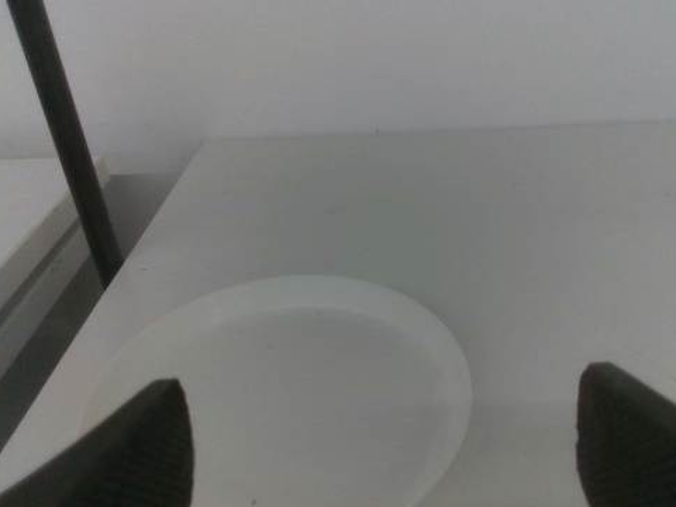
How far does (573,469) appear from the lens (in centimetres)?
27.9

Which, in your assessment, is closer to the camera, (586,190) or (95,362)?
(95,362)

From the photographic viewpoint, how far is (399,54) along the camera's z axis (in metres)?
0.585

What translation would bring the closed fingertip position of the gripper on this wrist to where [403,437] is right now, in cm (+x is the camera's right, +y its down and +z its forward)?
(2.1, 5.6, 18.2)

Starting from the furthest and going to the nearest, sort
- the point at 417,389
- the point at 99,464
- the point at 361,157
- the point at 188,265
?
the point at 361,157 → the point at 188,265 → the point at 417,389 → the point at 99,464

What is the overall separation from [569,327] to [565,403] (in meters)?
0.063

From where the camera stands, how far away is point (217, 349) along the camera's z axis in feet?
1.216

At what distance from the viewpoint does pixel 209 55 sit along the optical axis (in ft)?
1.975

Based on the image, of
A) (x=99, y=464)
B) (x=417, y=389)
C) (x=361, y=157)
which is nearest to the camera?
(x=99, y=464)

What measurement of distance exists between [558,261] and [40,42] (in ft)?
1.135

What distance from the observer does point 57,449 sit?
317 mm

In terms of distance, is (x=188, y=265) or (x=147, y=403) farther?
(x=188, y=265)

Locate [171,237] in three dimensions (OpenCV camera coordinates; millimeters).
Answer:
(-127, -12, 494)

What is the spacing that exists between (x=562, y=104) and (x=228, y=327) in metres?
0.395

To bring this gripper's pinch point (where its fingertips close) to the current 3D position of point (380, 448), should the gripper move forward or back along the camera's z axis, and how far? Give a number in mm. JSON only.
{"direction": "forward", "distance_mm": 178}

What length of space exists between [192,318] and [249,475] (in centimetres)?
12.1

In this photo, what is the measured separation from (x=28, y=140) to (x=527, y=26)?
499 millimetres

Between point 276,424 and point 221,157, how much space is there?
36.5 cm

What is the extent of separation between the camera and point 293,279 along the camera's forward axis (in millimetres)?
404

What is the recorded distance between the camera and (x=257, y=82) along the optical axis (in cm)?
61.2

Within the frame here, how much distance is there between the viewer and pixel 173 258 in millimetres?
467

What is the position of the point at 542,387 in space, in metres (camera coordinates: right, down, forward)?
(0.105, 0.069, 0.322)

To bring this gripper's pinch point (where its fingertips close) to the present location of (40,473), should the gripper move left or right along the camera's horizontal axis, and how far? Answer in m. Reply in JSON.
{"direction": "left", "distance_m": 0.049}

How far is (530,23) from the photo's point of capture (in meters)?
0.561

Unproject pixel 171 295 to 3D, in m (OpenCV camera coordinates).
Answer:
(-0.109, 0.027, 0.426)

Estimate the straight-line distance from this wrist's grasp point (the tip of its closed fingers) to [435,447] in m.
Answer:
0.185
